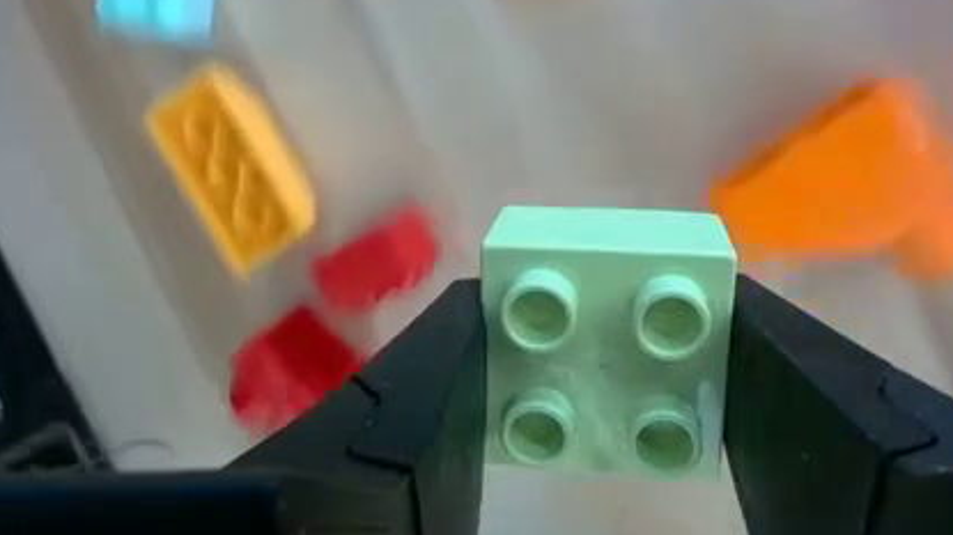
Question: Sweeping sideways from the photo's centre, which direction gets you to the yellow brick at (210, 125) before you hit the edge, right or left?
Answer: left

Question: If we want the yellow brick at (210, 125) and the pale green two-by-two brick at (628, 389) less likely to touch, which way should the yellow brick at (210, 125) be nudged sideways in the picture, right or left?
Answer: left

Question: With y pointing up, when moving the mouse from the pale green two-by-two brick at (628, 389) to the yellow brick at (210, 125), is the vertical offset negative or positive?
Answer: positive

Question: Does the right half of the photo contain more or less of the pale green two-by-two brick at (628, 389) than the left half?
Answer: more

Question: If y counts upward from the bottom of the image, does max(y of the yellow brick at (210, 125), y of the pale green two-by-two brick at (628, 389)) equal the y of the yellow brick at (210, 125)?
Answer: yes

